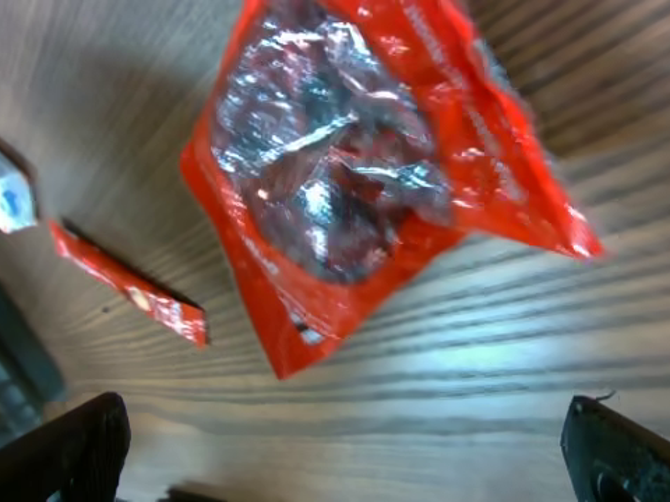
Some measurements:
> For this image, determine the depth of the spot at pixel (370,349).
20.2 centimeters.
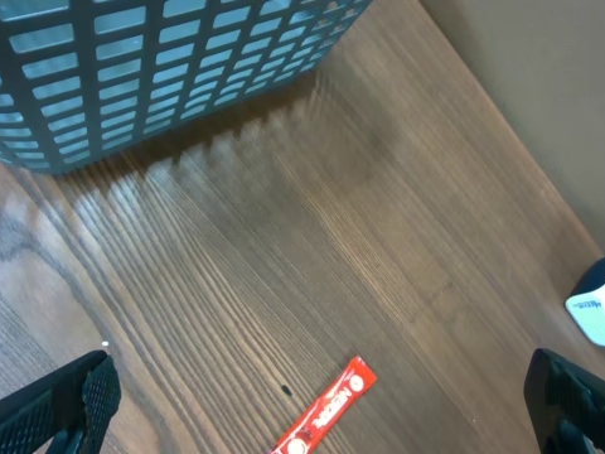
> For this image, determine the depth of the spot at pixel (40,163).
32.5 centimeters.
